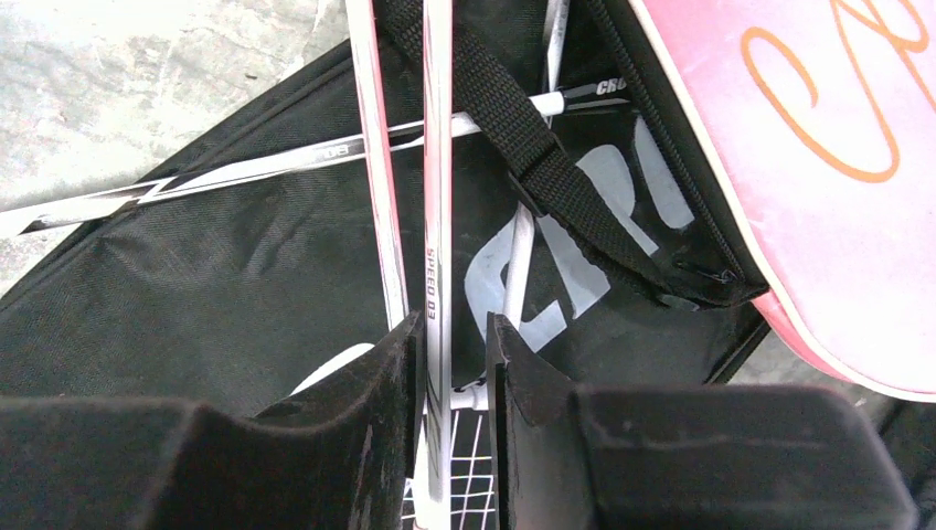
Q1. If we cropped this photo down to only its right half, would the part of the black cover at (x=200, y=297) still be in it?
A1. no

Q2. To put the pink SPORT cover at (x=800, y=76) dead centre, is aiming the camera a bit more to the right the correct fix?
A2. yes

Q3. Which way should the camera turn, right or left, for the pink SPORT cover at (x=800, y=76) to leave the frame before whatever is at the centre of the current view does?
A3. left

